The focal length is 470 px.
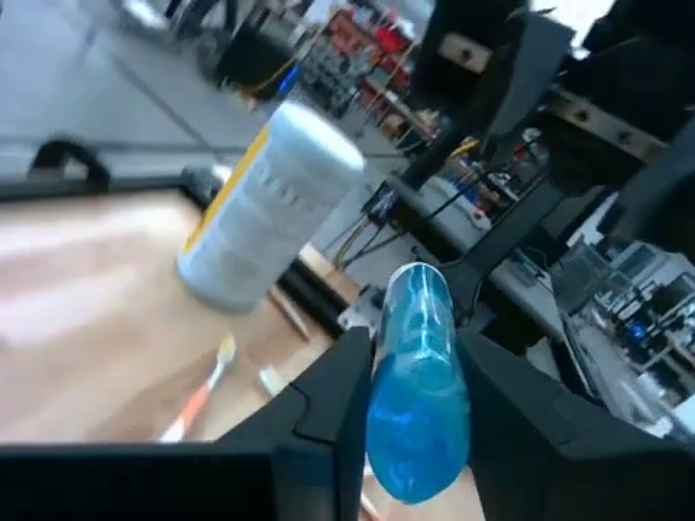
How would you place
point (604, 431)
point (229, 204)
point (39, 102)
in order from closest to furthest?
1. point (604, 431)
2. point (229, 204)
3. point (39, 102)

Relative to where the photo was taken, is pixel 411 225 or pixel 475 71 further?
pixel 411 225

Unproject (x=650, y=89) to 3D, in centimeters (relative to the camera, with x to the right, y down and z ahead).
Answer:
(13.2, -7.5, 19.7)

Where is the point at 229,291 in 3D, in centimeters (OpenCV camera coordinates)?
(-11.9, 3.2, 48.2)

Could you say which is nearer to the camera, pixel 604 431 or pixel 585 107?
pixel 604 431

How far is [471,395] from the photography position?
0.284ft

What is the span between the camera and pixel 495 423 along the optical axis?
0.076 m

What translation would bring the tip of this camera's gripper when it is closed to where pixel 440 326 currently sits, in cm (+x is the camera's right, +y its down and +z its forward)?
(0.4, -0.6, -1.4)

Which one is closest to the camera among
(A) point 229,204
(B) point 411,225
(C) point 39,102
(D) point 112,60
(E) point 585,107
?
(E) point 585,107

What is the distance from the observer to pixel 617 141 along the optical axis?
0.209m

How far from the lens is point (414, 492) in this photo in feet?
0.263

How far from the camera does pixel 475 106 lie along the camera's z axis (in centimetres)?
22.9

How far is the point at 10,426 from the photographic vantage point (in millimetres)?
283

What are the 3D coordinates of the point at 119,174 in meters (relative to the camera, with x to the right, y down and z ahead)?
(-0.255, -0.097, 0.535)

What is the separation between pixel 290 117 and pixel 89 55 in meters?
2.926

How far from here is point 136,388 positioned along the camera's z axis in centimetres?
35.9

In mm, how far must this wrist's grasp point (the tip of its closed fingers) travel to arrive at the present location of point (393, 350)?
23

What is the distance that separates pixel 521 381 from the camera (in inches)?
2.98

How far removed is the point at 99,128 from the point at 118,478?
101.76 inches

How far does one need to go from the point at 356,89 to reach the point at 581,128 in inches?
173.99

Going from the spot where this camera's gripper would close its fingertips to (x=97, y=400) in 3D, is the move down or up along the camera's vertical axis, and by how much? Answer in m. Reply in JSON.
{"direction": "down", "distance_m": 0.078}

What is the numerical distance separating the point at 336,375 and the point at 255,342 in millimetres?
430

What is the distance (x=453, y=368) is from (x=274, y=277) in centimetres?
42.6

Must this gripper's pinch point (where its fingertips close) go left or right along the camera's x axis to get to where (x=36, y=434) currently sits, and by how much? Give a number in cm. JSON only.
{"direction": "left", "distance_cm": 20.3}

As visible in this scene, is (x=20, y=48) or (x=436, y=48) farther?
(x=20, y=48)

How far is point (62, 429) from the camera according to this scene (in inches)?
11.84

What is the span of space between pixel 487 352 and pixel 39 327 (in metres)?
0.356
